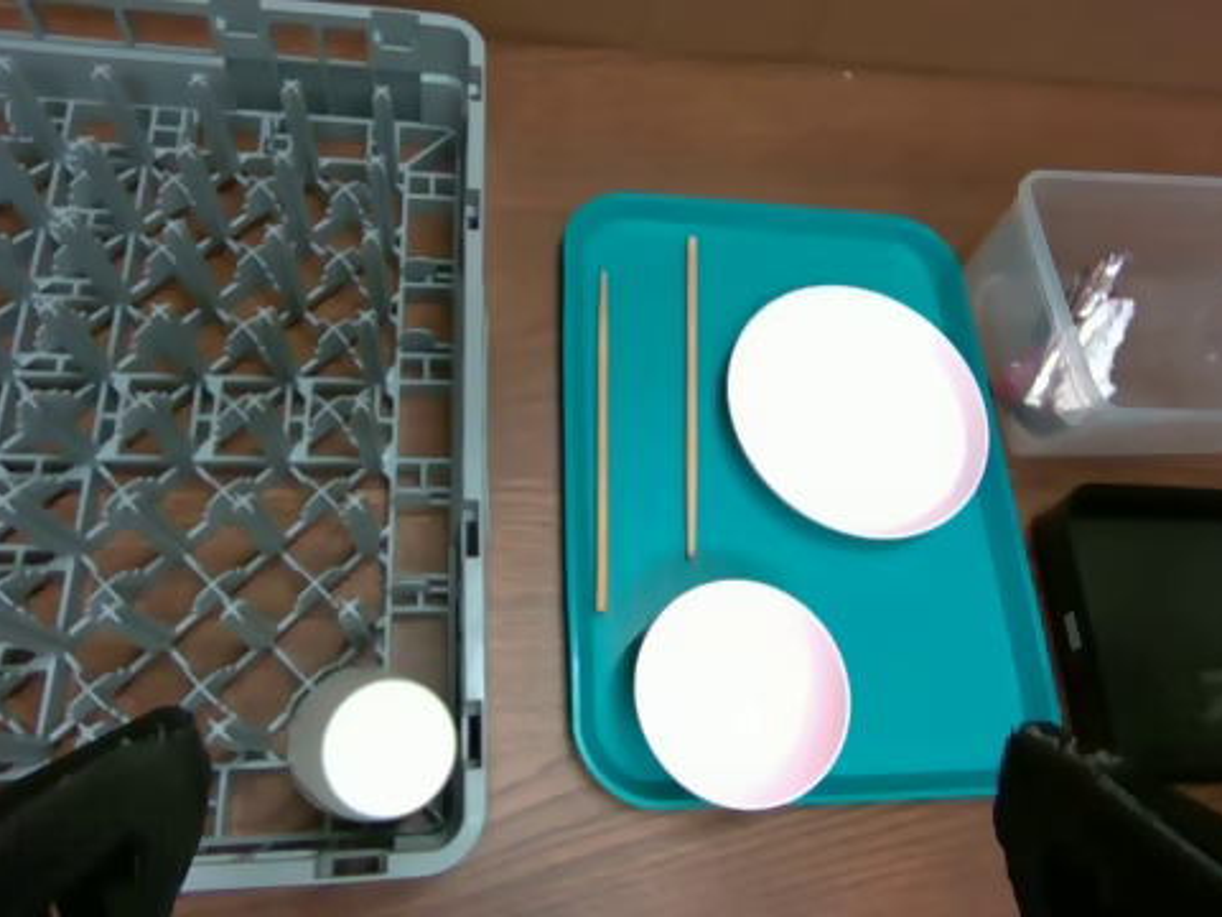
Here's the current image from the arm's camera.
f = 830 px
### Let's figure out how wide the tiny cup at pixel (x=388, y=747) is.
My estimate is 3.0 inches.

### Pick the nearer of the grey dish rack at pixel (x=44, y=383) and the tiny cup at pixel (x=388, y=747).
The tiny cup is the nearer one.

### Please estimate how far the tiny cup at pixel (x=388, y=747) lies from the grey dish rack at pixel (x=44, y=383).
Just about 12.2 inches.

